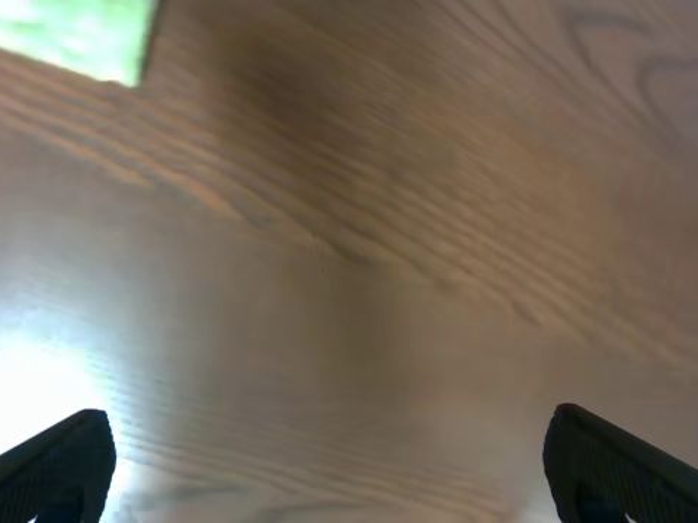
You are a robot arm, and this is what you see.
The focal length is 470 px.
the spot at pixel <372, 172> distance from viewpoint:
35.0 centimetres
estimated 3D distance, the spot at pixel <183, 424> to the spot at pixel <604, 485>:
29.7 centimetres
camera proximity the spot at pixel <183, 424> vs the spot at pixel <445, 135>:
the spot at pixel <183, 424>
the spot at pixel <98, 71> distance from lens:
26.7 centimetres
